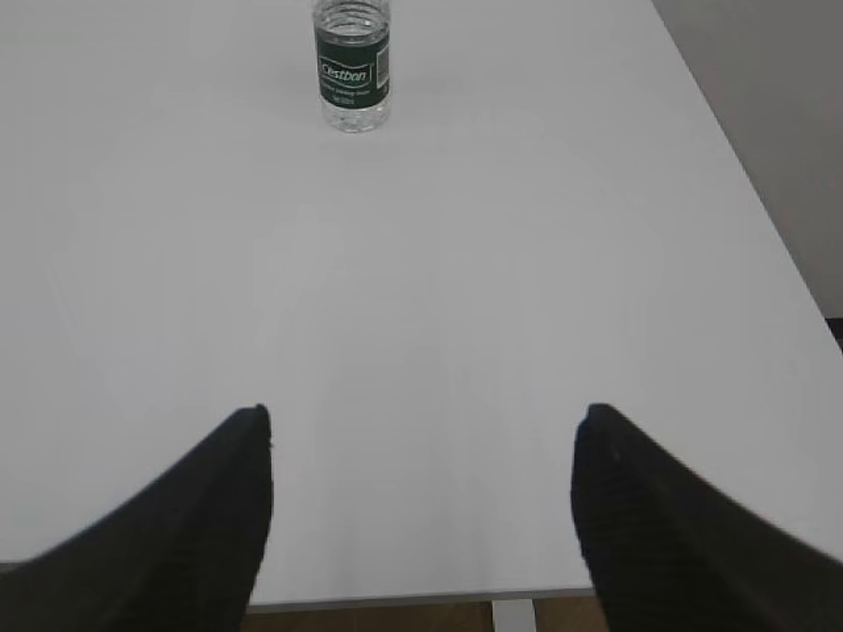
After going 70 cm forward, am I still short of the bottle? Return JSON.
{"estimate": false}
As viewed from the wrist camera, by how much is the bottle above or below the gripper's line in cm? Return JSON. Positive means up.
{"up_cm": 5.4}
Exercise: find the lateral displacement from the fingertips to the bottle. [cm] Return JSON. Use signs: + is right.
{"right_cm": -4.0}
